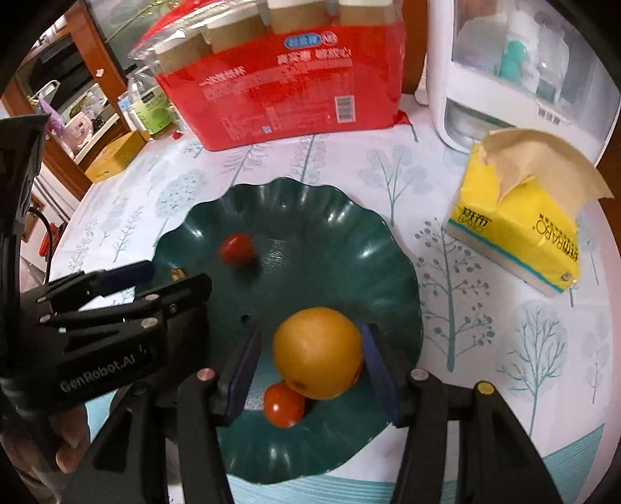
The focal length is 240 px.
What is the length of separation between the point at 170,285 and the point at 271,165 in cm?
19.8

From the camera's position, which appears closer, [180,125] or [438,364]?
[438,364]

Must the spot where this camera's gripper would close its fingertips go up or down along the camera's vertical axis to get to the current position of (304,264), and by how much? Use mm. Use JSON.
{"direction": "up", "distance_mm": 38}

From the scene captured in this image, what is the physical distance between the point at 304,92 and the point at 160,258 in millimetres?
231

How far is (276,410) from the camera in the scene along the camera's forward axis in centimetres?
12.2

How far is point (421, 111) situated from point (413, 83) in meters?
0.092

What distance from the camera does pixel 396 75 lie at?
7.41 inches

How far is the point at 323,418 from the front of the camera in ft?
0.425

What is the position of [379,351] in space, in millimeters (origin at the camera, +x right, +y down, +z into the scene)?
(30, 37, 95)

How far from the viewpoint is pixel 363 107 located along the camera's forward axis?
0.229 m

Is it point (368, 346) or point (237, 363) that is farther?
point (368, 346)

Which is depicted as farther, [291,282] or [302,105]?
[302,105]

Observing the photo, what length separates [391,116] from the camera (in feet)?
0.802

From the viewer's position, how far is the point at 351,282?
169 millimetres

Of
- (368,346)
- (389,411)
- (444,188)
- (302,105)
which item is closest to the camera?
(389,411)

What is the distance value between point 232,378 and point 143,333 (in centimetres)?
3.8

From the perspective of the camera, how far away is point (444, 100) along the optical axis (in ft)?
0.574

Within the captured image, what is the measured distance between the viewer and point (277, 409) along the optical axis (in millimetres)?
122

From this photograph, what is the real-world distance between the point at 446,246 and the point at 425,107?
0.873 feet

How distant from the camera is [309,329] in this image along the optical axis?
0.384 ft

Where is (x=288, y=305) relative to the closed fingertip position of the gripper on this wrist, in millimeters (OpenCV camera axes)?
(-18, -8, 42)

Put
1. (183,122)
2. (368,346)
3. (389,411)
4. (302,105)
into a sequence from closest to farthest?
(389,411), (368,346), (302,105), (183,122)

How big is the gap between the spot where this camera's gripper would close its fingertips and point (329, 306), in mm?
39

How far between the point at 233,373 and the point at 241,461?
10.2cm

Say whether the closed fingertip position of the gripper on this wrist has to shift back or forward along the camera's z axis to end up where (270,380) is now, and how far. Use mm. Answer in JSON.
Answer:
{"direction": "forward", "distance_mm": 21}

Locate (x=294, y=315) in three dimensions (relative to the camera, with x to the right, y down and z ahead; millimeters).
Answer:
(-9, 27, 129)

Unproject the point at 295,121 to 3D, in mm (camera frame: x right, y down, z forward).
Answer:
(-20, -178, 250)
